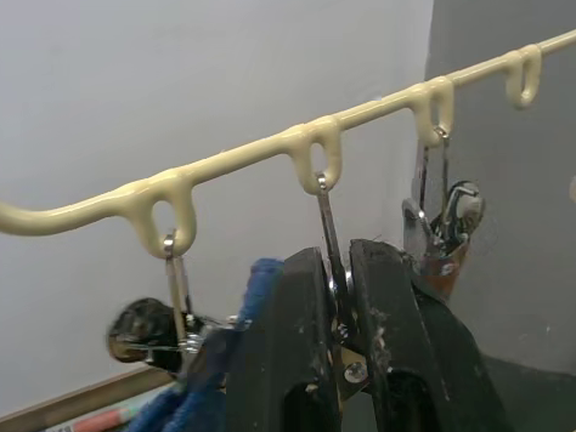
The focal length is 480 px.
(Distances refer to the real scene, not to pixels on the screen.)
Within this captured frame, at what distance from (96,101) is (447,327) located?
65.8cm

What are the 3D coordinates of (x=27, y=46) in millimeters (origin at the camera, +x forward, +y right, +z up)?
(582, -307, 199)

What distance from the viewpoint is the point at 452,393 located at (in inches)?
2.41

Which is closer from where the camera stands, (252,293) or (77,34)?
(252,293)

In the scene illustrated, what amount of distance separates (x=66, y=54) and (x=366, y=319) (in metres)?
0.64

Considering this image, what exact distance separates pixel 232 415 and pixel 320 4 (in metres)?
0.73

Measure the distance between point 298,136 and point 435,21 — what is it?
73.8cm

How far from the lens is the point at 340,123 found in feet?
0.40

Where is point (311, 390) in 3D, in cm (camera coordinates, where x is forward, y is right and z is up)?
(6.3, 0.3, -2.3)

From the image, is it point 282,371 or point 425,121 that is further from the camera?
point 425,121

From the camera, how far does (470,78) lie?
15.0cm

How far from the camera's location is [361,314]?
0.07 metres

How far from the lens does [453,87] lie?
145 millimetres

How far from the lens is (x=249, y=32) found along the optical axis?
688 mm

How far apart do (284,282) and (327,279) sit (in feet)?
0.04

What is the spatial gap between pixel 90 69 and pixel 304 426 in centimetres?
65.5

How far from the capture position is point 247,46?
2.289ft

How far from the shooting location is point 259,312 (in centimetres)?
8.0

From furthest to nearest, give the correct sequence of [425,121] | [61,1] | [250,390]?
1. [61,1]
2. [425,121]
3. [250,390]

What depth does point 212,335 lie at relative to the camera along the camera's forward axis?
0.09m

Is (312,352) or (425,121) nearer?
(312,352)

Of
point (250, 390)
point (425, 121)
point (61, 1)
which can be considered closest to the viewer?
point (250, 390)

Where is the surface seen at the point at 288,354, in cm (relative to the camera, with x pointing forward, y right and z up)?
(6.8, 0.0, -2.0)
